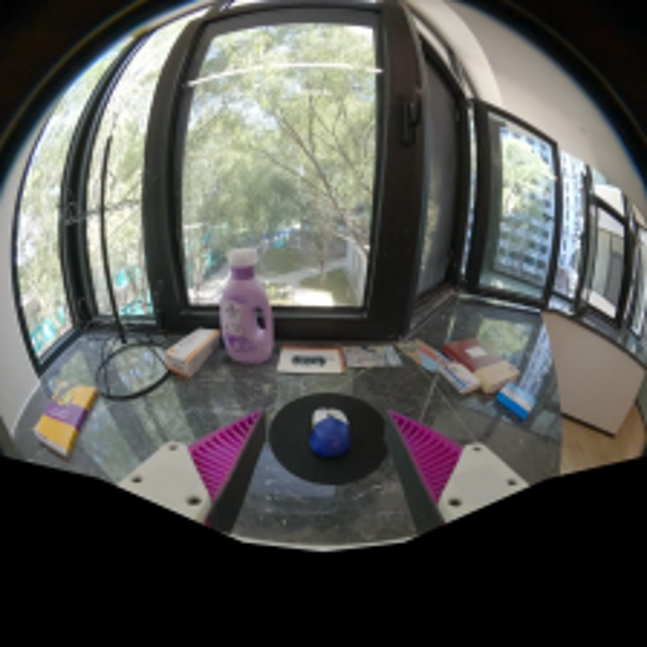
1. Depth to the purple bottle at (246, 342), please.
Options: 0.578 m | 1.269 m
0.578 m
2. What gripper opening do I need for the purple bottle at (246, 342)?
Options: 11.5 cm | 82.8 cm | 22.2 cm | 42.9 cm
11.5 cm
